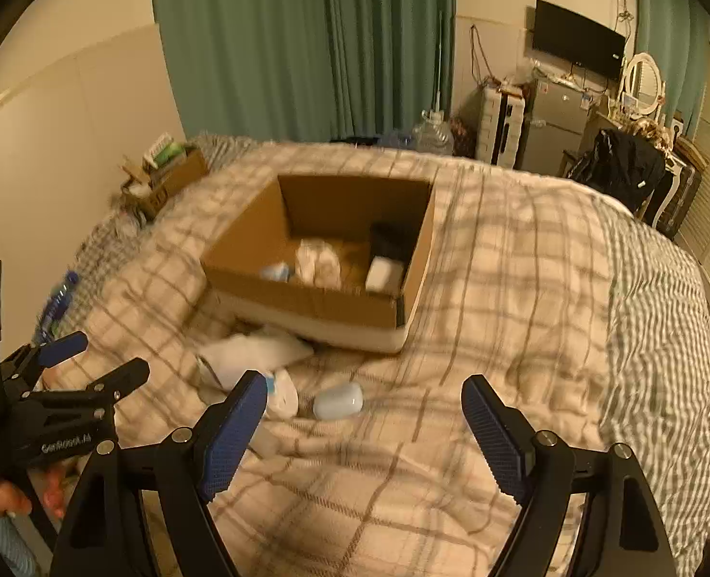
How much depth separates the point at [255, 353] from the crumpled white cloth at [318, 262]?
70mm.
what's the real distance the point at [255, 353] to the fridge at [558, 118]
2029mm.
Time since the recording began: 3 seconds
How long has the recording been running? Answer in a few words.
3 seconds
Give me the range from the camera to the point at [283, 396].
281mm.
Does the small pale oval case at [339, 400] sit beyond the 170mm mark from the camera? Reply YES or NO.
YES.
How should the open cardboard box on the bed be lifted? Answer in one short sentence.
Support it from underneath and keep it level so nothing inside spills out.
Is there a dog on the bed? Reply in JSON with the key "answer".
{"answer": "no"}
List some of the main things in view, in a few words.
bed, cardboard boxes, green curtains, black screen, mirror, small fridge
